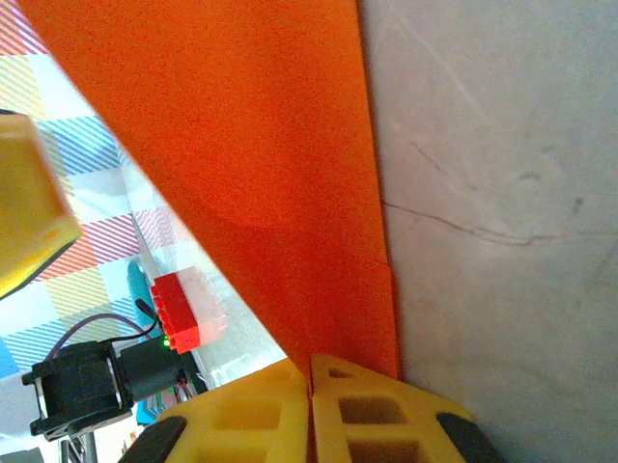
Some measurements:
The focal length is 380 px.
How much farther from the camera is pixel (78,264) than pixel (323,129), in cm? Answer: 59.8 centimetres
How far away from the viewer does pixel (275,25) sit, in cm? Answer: 6.3 centimetres
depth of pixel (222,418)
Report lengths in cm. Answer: 6.7 centimetres
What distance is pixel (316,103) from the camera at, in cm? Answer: 6.5 centimetres
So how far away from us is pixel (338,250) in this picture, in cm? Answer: 7.3 centimetres
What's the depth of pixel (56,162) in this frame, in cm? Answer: 58.1 centimetres
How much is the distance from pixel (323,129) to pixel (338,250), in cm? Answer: 2.3 centimetres
